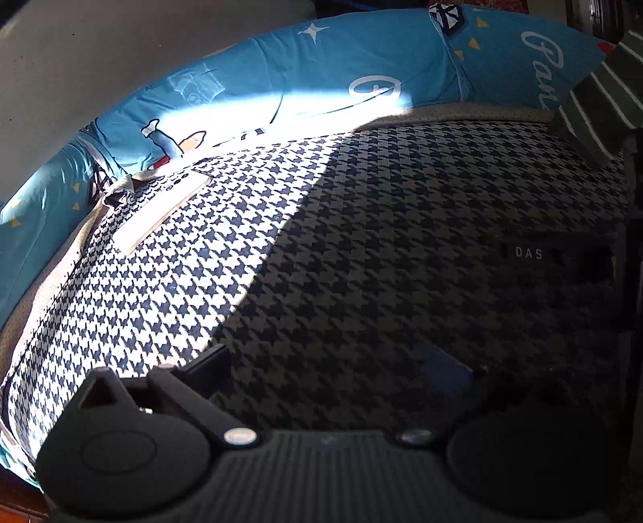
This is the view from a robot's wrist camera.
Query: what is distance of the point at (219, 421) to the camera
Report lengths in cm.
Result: 6.4 centimetres
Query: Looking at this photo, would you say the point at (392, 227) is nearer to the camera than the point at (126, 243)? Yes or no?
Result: yes
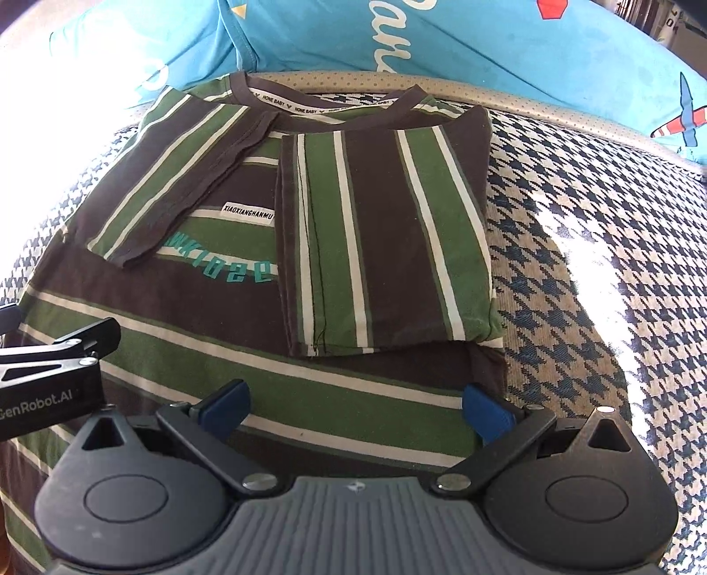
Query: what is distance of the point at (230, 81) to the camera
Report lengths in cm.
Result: 24.5 centimetres
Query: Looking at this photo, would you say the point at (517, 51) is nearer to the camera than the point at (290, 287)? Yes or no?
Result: no
